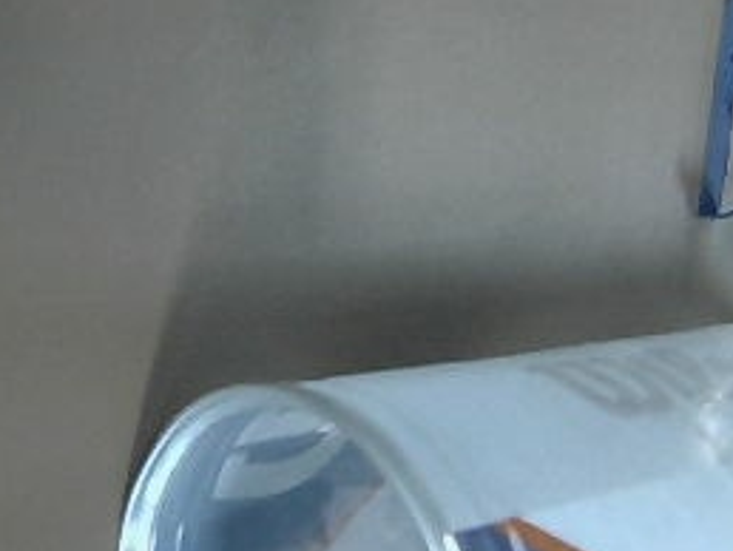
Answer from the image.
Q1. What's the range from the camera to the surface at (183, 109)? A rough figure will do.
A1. around 21 cm

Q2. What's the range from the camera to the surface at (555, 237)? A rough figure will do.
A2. around 29 cm

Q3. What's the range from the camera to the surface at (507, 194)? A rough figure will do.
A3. around 27 cm

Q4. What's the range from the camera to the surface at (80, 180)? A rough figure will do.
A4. around 20 cm

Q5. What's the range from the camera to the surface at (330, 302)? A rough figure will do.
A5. around 24 cm

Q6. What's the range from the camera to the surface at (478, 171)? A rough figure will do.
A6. around 26 cm

